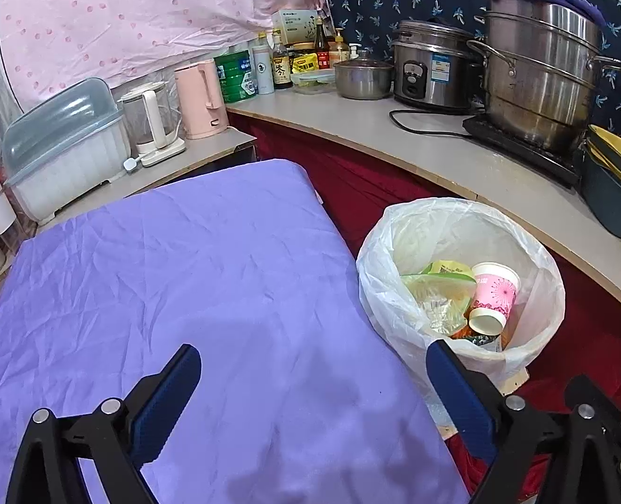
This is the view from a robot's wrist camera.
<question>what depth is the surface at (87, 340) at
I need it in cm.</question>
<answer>I'd say 26.5 centimeters.</answer>
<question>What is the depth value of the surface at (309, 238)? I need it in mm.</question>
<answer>It's about 382 millimeters away.</answer>
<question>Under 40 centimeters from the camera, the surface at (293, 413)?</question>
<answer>yes</answer>
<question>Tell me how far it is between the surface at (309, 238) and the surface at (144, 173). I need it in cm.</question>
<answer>It's about 56.6 centimeters.</answer>
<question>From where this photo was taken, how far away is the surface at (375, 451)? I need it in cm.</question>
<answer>It's roughly 18.9 centimeters from the lens.</answer>
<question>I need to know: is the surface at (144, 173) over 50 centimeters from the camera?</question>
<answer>yes</answer>
